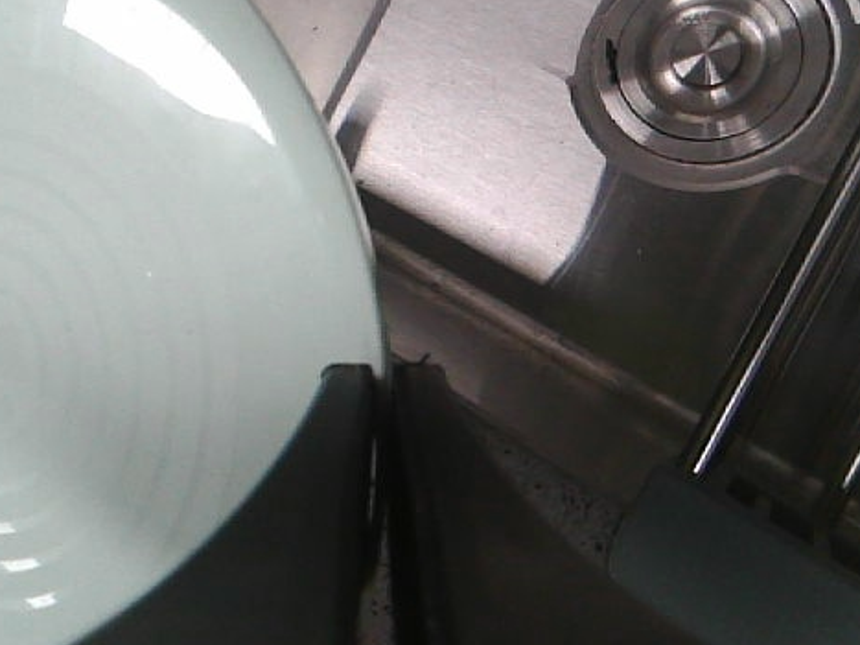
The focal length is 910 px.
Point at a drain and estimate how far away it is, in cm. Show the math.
Position in the image: (715, 46)
Opposite edges: (601, 4), (817, 107)
Size in pixels = sqrt((817 - 601)^2 + (107 - 4)^2) = 239 px
True size ≈ 11.8 cm
Distance = focal length * true size / size in pixels = 910 * 11.8 / 239 = 44.9 cm
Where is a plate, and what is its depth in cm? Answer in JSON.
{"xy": [85, 273], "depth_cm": 16.3}
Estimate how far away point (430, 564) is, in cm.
7.4
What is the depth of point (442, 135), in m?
0.505
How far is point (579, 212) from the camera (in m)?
0.468
